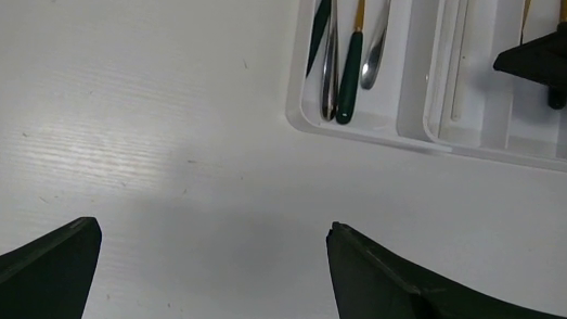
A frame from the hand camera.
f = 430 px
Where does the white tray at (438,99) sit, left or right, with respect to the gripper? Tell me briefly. To line up with the white tray at (438,99), the gripper must shift right.
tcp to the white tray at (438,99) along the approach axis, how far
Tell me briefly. To be level with the white tray at (438,99), the gripper must still advance 0.222 m.
